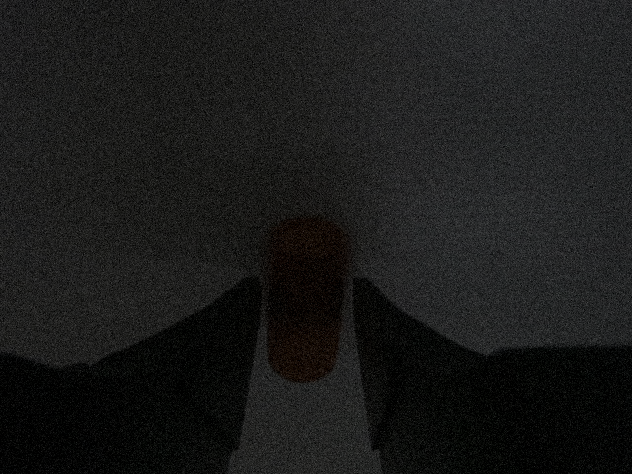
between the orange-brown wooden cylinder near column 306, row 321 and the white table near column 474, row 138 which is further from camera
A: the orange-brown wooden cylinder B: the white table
A
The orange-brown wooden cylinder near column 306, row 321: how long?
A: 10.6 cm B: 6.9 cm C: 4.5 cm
B
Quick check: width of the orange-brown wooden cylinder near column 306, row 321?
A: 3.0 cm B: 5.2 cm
A
